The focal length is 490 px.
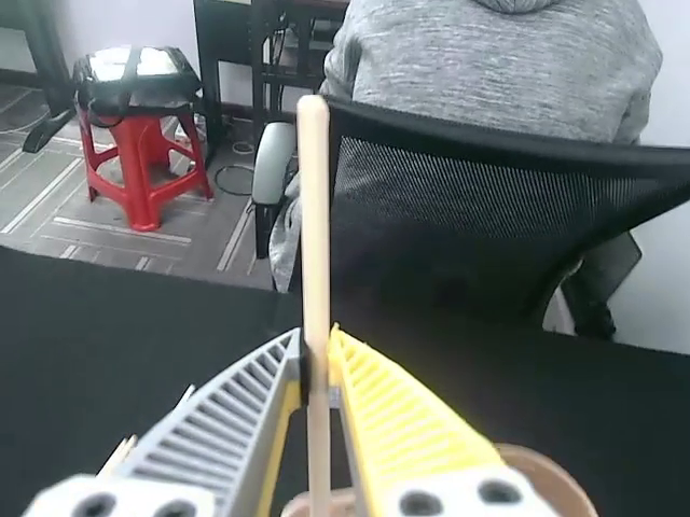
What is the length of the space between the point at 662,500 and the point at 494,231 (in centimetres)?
33.2

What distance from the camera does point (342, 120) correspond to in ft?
1.45

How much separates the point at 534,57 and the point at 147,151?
1.40m

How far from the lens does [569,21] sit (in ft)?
2.10

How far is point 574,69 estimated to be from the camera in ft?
2.08

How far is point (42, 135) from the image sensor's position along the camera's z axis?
1.86 m

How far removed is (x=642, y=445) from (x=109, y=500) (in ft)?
1.75

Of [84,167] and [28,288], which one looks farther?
[84,167]

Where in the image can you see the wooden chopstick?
[314,215]

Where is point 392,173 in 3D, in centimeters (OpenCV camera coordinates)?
(6.5, -8.7, 53.7)

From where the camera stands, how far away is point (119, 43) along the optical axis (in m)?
1.94

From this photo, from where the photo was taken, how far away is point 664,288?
46.34 inches

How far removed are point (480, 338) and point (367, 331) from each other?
4.96 inches

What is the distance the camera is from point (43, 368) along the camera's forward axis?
45.7 centimetres

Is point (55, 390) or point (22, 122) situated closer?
point (55, 390)

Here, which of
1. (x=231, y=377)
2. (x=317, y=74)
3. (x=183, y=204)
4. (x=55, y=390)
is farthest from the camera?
(x=183, y=204)

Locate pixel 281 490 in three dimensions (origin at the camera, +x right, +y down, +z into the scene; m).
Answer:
(-0.042, 0.194, 0.402)

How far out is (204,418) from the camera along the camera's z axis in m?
0.09
